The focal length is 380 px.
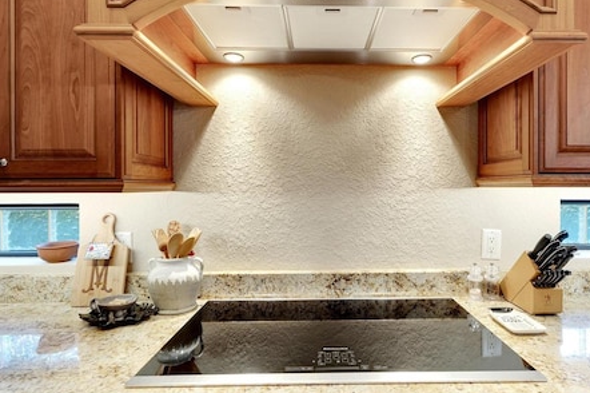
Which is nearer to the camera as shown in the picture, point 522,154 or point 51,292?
point 522,154

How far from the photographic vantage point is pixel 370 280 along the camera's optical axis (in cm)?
156

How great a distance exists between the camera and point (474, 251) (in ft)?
5.14

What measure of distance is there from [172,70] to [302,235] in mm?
808

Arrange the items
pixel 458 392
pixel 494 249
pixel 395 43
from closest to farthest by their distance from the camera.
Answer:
pixel 458 392 → pixel 395 43 → pixel 494 249

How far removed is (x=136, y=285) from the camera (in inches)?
62.7

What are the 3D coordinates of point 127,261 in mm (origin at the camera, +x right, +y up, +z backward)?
(-657, -257, -1594)

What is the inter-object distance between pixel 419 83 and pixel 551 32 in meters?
0.73

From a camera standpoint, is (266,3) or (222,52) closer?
(266,3)

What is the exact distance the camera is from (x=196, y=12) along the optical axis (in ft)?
3.73

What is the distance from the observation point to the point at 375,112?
1.60m

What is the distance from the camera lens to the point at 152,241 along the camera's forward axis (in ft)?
5.36

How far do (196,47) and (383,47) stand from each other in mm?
683

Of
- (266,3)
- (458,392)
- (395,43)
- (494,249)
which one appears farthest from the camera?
(494,249)

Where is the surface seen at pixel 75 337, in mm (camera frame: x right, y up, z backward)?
(-664, -430, -1244)

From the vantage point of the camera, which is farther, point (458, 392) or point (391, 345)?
point (391, 345)

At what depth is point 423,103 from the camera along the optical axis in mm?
1580

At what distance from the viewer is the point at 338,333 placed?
1.28 m

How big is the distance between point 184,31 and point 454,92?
98 centimetres

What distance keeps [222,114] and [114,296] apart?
31.9 inches

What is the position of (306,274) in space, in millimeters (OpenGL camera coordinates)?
(54, -323, -1590)

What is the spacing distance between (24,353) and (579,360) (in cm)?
151

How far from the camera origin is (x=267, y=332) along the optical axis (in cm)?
132
